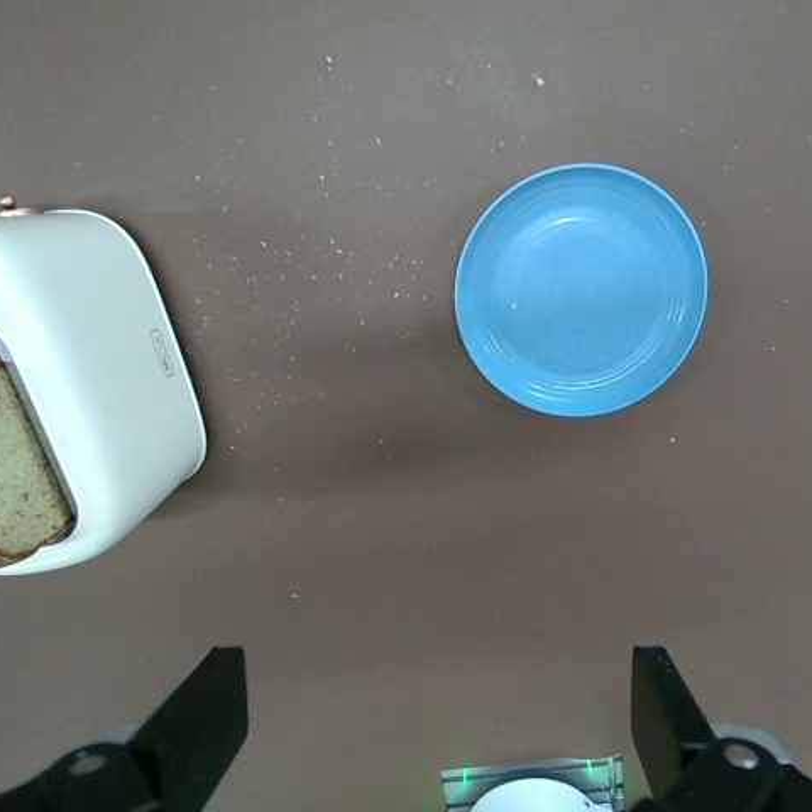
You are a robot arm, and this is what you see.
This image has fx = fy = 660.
How far forward, along the gripper's axis, is the slice seen at column 0, row 506 from the tips of the jaws in cm? Number only. 20.0
How far forward, along the gripper's axis, is the round blue plate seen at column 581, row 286 from the tips of the jaws in cm? Number only. 37.5
Sideways and up-down adjustment to point the claw at the round blue plate in cm? Number only. Positive means right and down. 8.8, -13.1
Side offset from my fingertips to the slice seen at column 0, row 506 in cm? Number only. Use signs: + is right. -26.0
